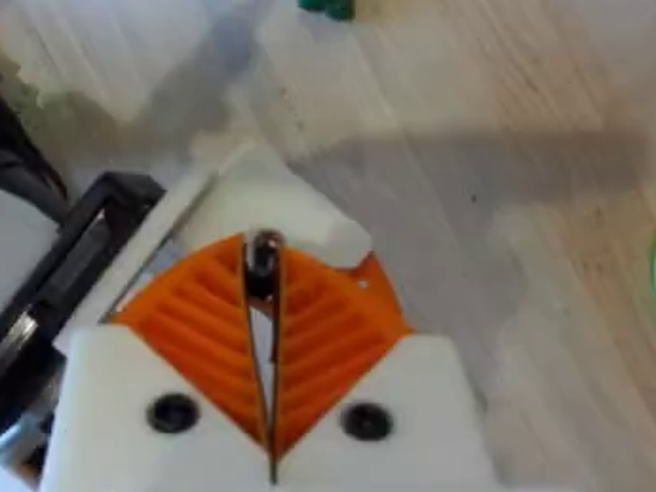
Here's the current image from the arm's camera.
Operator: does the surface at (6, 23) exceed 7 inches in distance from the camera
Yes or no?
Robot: yes
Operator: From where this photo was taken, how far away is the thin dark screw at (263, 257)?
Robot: 7.2 inches
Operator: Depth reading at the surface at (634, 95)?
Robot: 14.4 inches
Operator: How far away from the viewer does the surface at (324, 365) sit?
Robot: 6.0 inches
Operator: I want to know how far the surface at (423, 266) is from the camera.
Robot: 15.3 inches
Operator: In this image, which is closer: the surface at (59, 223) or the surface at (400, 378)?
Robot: the surface at (400, 378)
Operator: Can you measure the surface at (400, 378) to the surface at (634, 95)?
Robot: 11.0 inches
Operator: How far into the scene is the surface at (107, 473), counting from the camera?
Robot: 4.7 inches
